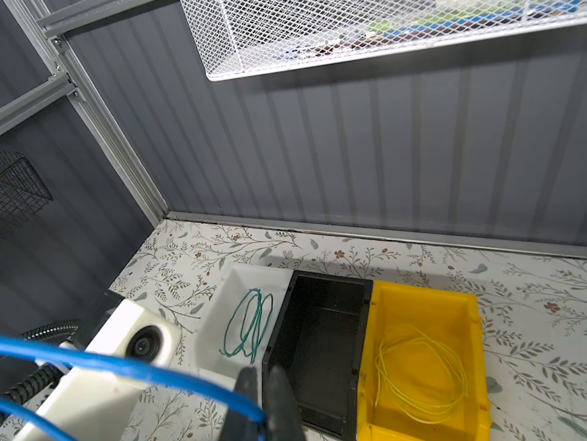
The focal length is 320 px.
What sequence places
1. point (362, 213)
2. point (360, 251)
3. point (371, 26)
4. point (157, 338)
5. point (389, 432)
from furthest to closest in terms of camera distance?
1. point (362, 213)
2. point (360, 251)
3. point (389, 432)
4. point (371, 26)
5. point (157, 338)

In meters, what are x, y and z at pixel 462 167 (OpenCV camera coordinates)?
(0.255, -0.078, 0.508)

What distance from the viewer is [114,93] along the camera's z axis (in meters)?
0.643

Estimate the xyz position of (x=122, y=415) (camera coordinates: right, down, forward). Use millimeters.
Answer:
(-90, 94, 160)

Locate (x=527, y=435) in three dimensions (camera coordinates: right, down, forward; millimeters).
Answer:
(251, 216, 380)

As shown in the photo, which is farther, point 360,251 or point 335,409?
point 360,251

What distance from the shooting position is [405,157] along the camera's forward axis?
0.527 meters

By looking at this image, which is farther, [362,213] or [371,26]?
[362,213]

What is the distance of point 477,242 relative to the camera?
55.7 cm

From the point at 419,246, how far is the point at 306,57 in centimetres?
37.8

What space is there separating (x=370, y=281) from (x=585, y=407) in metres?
0.247

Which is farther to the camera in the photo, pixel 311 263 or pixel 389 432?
pixel 311 263

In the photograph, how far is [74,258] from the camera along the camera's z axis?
2.208 feet

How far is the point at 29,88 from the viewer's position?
563mm

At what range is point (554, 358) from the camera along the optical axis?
0.424m

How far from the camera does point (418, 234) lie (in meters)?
0.599

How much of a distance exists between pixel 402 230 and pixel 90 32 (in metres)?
0.699

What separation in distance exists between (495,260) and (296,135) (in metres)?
0.371

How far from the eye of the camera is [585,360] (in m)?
0.415

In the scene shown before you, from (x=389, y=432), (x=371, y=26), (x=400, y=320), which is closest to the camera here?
(x=371, y=26)

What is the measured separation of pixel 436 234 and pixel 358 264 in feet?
0.528

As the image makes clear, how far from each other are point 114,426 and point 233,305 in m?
0.385

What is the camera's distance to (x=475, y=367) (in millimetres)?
362
